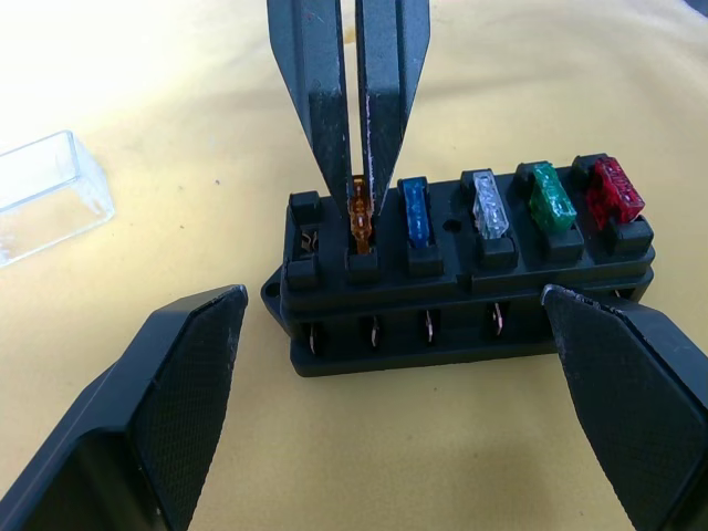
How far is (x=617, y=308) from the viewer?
75mm

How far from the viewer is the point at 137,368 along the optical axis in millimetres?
62

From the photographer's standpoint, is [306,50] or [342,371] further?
[342,371]

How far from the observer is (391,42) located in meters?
0.085

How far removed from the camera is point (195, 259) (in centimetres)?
15.6

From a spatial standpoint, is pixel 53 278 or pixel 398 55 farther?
pixel 53 278

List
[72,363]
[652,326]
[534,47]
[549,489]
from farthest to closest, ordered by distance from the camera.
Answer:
[534,47] → [72,363] → [549,489] → [652,326]

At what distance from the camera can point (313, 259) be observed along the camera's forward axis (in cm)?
10.4

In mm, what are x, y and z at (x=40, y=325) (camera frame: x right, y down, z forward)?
(-108, 19, 149)

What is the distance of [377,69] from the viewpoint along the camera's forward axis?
0.085 meters

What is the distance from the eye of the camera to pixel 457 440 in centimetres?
10.8

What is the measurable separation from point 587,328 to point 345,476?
0.065 meters

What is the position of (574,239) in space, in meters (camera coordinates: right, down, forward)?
(0.051, -0.007, 0.101)

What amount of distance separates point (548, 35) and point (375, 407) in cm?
20.1

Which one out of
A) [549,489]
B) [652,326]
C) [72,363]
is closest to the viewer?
[652,326]

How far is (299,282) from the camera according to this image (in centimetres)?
10.3

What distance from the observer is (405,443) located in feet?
0.358

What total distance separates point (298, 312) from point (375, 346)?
0.023 meters

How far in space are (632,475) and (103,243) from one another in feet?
0.587

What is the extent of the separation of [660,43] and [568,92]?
57 millimetres

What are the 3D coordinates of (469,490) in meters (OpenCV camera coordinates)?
(0.026, 0.051, 0.100)

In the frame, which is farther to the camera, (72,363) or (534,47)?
(534,47)

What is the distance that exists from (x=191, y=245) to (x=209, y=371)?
0.092 m
